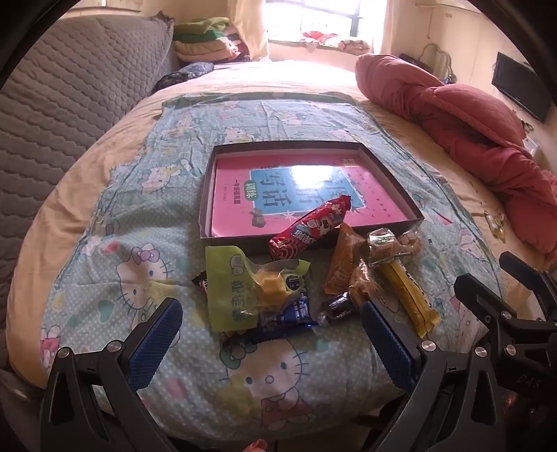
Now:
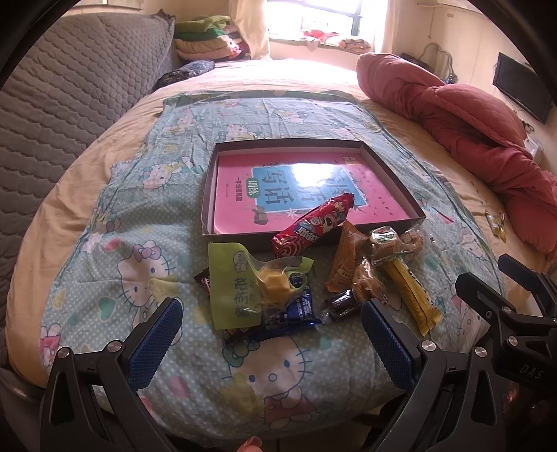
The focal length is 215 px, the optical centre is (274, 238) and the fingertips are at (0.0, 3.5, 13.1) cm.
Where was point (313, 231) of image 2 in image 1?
[309, 234]
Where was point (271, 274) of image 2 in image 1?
[267, 277]
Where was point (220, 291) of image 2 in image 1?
[217, 294]
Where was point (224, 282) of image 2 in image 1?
[221, 285]
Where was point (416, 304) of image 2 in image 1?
[414, 306]
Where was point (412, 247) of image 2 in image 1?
[409, 249]
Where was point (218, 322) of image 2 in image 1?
[215, 325]
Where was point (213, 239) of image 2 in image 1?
[210, 242]
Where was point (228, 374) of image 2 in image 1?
[226, 376]
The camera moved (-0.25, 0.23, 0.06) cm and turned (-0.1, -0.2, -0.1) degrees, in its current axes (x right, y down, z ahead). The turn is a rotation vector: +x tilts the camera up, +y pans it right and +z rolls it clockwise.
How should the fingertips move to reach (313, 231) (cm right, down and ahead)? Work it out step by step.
Same point in image 1: (309, 234)
Lens distortion: small
Without the rotation = (309, 234) rotated by (0.1, 0.2, 0.1) degrees = (310, 234)
Parallax in x = 310 − 313 = -3 px, too small to triangulate
Estimated depth ≈ 20.5 cm
Right of the camera = (x − centre x) × depth / focal length = (313 − 274) × 20.5 / 215 = 3.7 cm
Down from the camera = (y − centre y) × depth / focal length = (231 − 238) × 20.5 / 215 = -0.7 cm
Offset = (right, down, depth) − fingertips = (3.7, -0.7, 20.5) − (0.0, 3.5, 13.1) = (3.7, -4.2, 7.4) cm
Between the fingers? no
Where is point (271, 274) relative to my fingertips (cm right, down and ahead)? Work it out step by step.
Same point in image 1: (267, 277)
Lens distortion: small
Without the rotation = (267, 277) rotated by (0.1, 0.2, 0.1) degrees = (268, 277)
Parallax in x = 268 − 271 = -3 px, too small to triangulate
Estimated depth ≈ 17.6 cm
Right of the camera = (x − centre x) × depth / focal length = (271 − 274) × 17.6 / 215 = -0.2 cm
Down from the camera = (y − centre y) × depth / focal length = (274 − 238) × 17.6 / 215 = 2.9 cm
Offset = (right, down, depth) − fingertips = (-0.2, 2.9, 17.6) − (0.0, 3.5, 13.1) = (-0.2, -0.6, 4.5) cm
Between the fingers? no
